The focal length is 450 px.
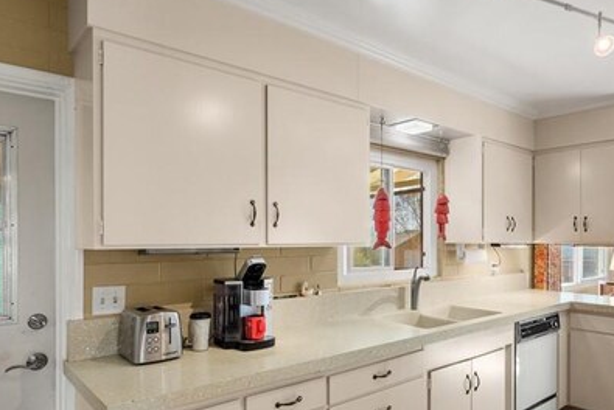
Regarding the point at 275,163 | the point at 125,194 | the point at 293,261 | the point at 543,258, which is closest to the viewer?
the point at 125,194

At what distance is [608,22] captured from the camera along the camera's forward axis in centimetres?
203

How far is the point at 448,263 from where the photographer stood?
3.40 metres

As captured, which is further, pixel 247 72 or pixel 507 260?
pixel 507 260

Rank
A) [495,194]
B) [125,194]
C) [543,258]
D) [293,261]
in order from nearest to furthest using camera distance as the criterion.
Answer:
[125,194]
[293,261]
[495,194]
[543,258]

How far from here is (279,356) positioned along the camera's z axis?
191 centimetres

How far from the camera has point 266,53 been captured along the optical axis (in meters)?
2.20

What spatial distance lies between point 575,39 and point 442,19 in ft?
2.63

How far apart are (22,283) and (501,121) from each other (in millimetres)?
3160

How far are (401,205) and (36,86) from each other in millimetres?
2241

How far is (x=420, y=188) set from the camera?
3400 mm

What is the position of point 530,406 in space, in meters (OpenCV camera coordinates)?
(1.55, 1.40, 2.84)

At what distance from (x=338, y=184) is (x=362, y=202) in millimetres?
190

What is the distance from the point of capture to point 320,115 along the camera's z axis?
7.74 feet

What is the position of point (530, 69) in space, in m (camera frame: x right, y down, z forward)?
(1.46, -0.89, 2.78)

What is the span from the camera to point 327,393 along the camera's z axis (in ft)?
6.19

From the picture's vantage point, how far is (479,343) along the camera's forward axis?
2535 millimetres

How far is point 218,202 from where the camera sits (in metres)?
2.03

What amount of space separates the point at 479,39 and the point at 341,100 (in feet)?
2.77

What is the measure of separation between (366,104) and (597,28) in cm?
127

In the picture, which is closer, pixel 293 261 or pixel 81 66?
pixel 81 66

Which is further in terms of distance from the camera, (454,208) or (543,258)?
(543,258)

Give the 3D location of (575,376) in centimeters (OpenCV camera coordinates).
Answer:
(207, 133, 311)
